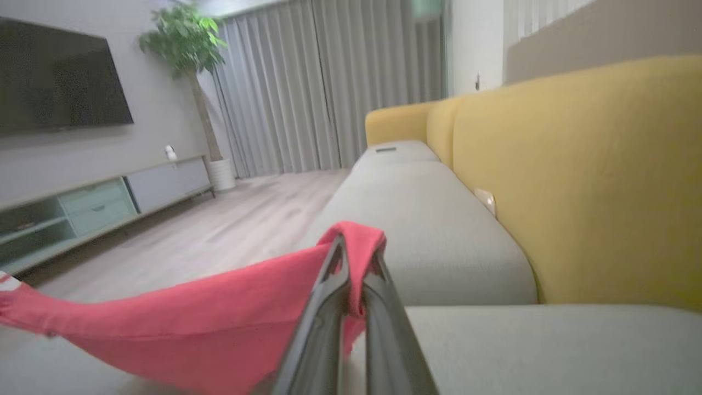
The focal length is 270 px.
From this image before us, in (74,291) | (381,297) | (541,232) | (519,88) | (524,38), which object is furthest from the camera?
(74,291)

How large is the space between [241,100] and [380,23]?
2070 millimetres

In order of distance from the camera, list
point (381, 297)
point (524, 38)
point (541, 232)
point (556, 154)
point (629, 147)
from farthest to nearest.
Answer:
1. point (524, 38)
2. point (541, 232)
3. point (556, 154)
4. point (629, 147)
5. point (381, 297)

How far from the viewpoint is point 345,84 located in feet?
11.28

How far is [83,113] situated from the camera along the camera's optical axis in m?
1.99

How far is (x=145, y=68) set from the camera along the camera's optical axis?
263.7cm

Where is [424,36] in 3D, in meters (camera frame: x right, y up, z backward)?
(0.865, 2.145, -3.124)

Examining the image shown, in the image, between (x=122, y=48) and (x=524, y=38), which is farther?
(x=122, y=48)

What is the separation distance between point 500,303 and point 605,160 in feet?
1.00

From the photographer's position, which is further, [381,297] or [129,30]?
[129,30]

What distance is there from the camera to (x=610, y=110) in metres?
0.39

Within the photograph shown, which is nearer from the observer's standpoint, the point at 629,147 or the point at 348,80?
the point at 629,147

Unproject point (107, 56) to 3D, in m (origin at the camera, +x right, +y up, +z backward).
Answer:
(-2.059, 1.381, -2.178)

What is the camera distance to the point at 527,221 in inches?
23.75

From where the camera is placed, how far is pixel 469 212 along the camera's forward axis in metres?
0.75

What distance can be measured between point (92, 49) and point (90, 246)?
1586mm

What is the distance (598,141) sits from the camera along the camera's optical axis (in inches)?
15.74

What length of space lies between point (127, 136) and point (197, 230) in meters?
1.29

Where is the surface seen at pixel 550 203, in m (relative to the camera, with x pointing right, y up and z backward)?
(0.379, 0.030, -0.506)

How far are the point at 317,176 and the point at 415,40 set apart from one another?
6.532 ft

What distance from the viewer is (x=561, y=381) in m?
0.26

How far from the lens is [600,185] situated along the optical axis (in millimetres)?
405

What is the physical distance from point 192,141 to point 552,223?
3.70 meters
